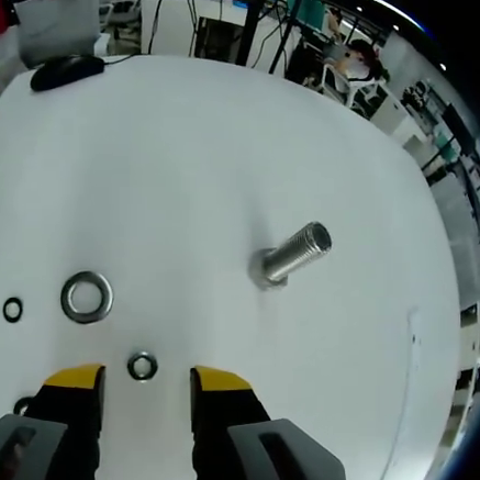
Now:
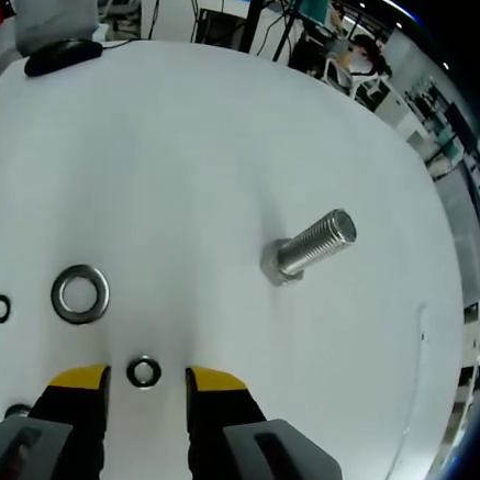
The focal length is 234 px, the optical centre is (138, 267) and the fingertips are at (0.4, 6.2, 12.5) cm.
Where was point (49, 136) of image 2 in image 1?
[56, 152]
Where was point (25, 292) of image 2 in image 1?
[36, 295]
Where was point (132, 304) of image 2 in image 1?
[132, 306]
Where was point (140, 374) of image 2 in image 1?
[139, 368]
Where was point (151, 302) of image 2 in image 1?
[149, 304]
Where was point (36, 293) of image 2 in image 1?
[47, 296]
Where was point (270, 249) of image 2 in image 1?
[257, 257]
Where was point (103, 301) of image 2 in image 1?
[108, 303]
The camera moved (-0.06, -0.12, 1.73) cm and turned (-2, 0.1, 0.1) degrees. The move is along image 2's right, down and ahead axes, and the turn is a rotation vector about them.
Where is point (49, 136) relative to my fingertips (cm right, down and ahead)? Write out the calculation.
Match in image 1: (56, 152)
Lens distortion: too large to triangulate
Depth by eye ~ 16.8 cm
Right of the camera ~ -7.6 cm
Down from the camera ~ -11.3 cm
From the fingertips = (right, down, depth) - fingertips = (-7.6, -11.3, 16.8) - (0.4, 6.2, 12.5) = (-8.0, -17.5, 4.3) cm
Between the fingers? no
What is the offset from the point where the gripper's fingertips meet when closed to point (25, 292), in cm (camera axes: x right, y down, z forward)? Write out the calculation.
Match in image 1: (36, 295)
Lens distortion: too large to triangulate
Depth by eye ~ 13.3 cm
Right of the camera ~ -7.0 cm
Down from the camera ~ 1.6 cm
From the fingertips = (right, down, depth) - fingertips = (-7.0, 1.6, 13.3) - (0.4, 6.2, 12.5) = (-7.4, -4.6, 0.8) cm
Between the fingers? no
